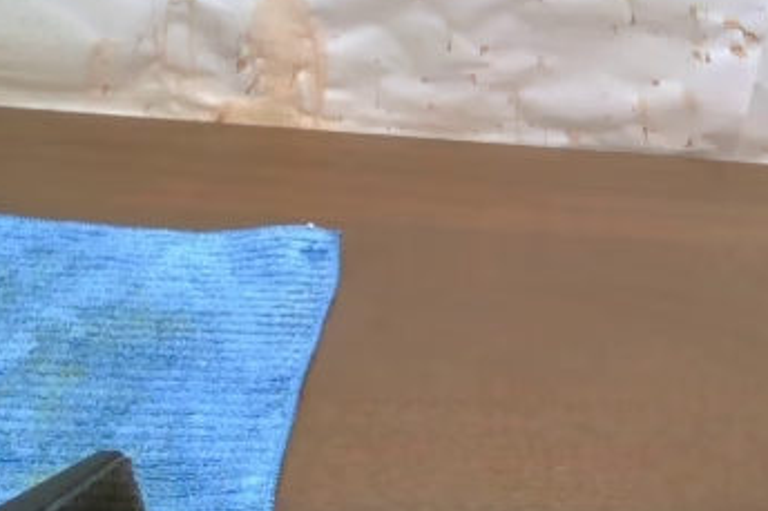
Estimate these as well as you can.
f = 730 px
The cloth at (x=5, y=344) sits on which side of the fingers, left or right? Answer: Left.
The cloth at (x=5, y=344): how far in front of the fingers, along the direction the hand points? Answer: 7.9 in.
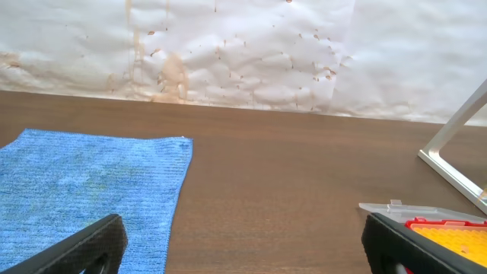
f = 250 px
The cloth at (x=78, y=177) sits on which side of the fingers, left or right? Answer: Left.
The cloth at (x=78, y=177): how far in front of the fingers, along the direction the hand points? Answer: 7.9 in.
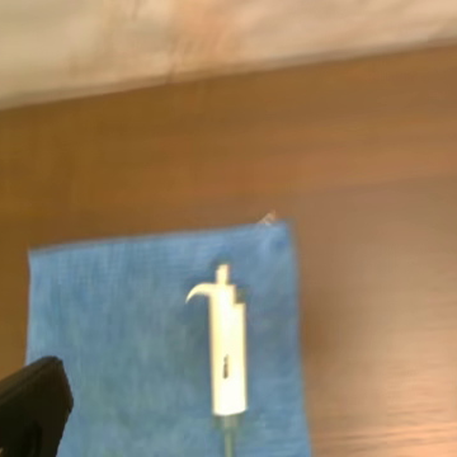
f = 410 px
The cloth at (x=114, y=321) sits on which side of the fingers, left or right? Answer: Left.
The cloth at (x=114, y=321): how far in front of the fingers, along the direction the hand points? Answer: 10.3 in.
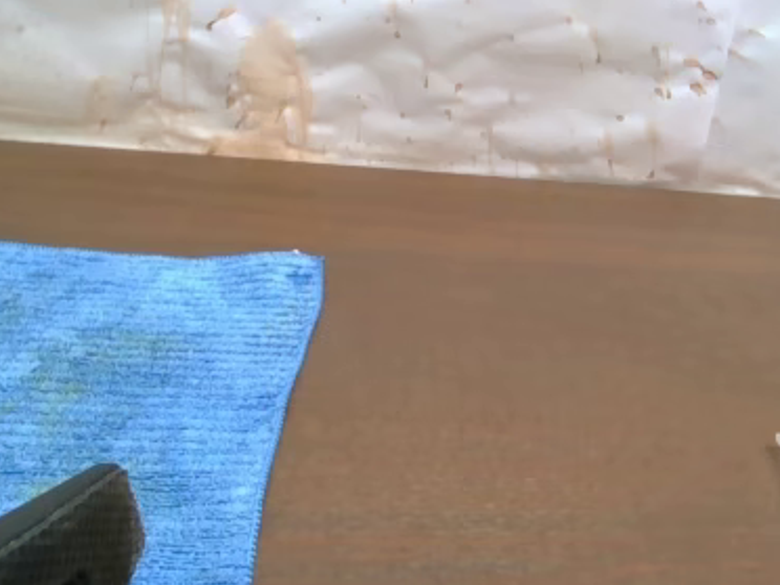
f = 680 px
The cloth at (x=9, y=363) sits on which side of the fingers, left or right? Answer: Left.
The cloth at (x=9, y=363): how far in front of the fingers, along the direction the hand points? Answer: 7.9 in.
